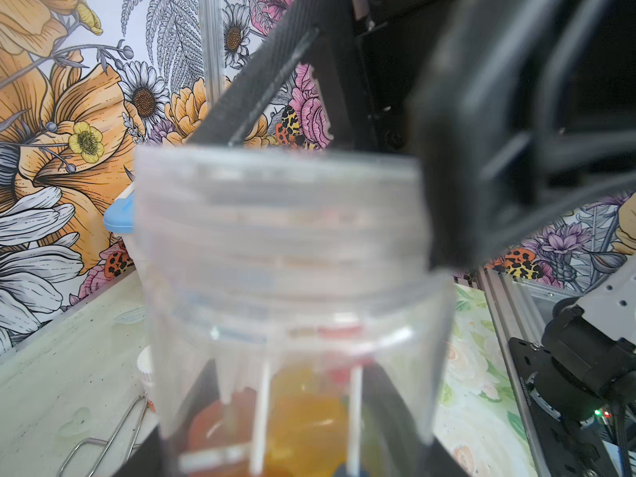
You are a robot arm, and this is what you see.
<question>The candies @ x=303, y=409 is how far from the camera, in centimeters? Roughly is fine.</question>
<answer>6 cm.</answer>
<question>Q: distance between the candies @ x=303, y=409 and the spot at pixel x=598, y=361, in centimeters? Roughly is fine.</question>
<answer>About 45 cm.</answer>
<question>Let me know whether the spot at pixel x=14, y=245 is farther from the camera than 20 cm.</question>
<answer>yes</answer>
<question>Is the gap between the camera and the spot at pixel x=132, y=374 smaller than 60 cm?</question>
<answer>yes</answer>
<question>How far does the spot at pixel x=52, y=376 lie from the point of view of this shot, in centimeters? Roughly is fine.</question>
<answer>The camera is 36 cm from the spot at pixel x=52, y=376.</answer>
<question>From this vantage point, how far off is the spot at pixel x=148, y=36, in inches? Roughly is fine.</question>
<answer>Somewhere near 20 in.</answer>
